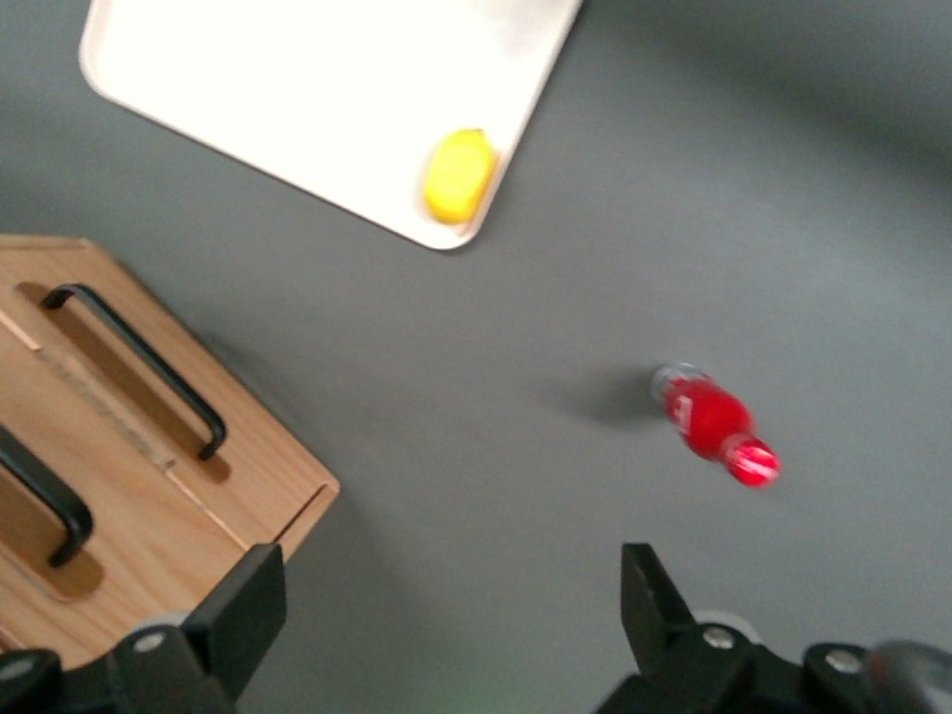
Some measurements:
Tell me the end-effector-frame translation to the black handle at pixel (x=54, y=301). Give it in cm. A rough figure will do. left by 31 centimeters; up by 6 centimeters; forward by 28 centimeters
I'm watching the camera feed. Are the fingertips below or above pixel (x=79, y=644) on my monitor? above
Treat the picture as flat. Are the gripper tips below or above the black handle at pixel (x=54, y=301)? below
